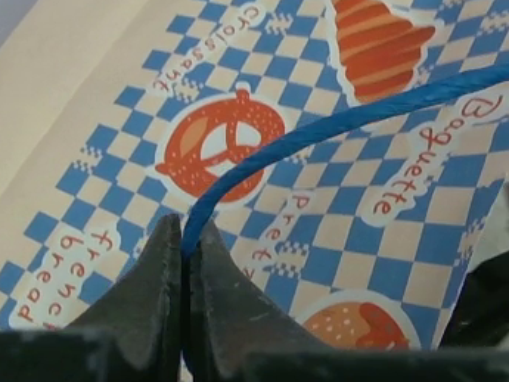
### Tell me the distance from the viewpoint to the spot at <160, 313>. Use millimetres.
The camera sees the spot at <160, 313> at a depth of 86 millimeters.

### Let me know the depth of the spot at <173, 296>. Use millimetres.
The camera's distance to the spot at <173, 296> comes out to 96 millimeters.

### Need depth of the spot at <220, 303> from the camera. Use millimetres.
The camera's distance to the spot at <220, 303> comes out to 91 millimeters.

### Range to the spot at <237, 334> in millimetres?
By my estimate, the spot at <237, 334> is 79 millimeters from the camera.

### What's the depth to the spot at <157, 289> in millimetres?
The depth at the spot at <157, 289> is 96 millimeters.

### At what distance from the camera does the spot at <220, 331> appear in millimetres?
The distance between the lens and the spot at <220, 331> is 80 millimeters.

### Report the depth value at the spot at <230, 296>. Use millimetres.
From the viewpoint of this photo, the spot at <230, 296> is 95 millimeters away.

